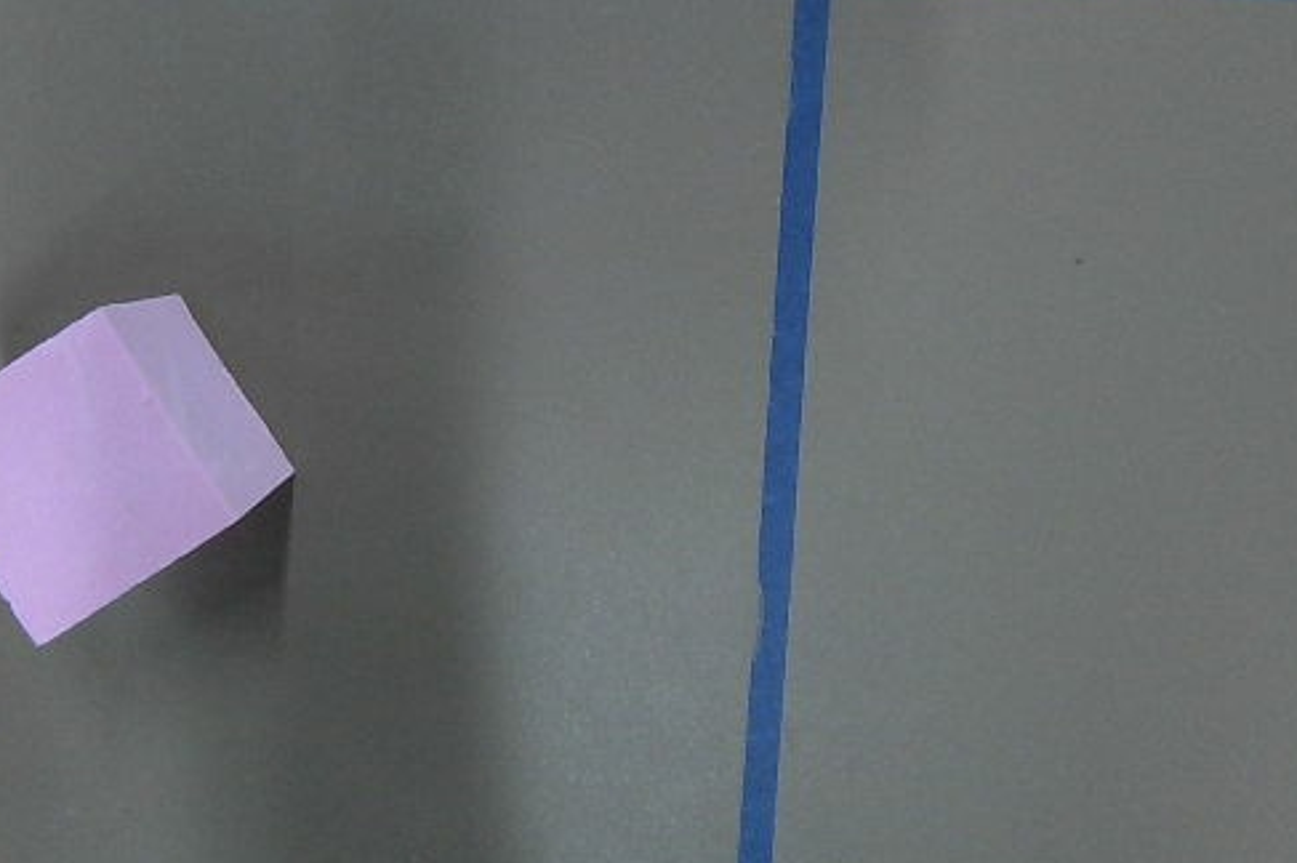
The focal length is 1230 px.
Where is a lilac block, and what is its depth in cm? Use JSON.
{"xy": [113, 448], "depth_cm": 30.2}
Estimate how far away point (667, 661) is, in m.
0.36
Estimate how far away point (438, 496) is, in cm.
36.4
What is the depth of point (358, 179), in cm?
36.0
